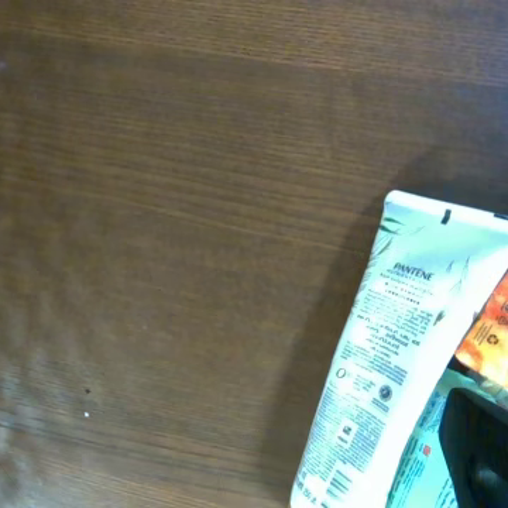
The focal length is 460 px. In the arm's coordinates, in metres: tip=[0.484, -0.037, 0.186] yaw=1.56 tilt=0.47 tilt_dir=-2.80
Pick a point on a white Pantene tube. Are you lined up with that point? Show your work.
White Pantene tube: at (448, 246)
Where the gripper would land: (270, 304)
Error right in the image ≈ 0.091 m
Error up in the image ≈ 0.037 m
Image right, in the arm's axes = (cos(yaw), sin(yaw)) = (cos(1.56), sin(1.56)) = (0.011, 1.000)
Image up, in the arm's axes = (-sin(yaw), cos(yaw)) = (-1.000, 0.011)
Move = error right × image right + error up × image up = 0.091 × (0.011, 1.000) + 0.037 × (-1.000, 0.011) = (-0.036, 0.091) m
Target = tip + move = (0.484, -0.037) + (-0.036, 0.091) = (0.448, 0.054) m
Length of the move = √((-0.036)² + 0.091²) = 0.098 m
Lined up (within 0.02 m)? 0.098 ≥ 0.02, so no
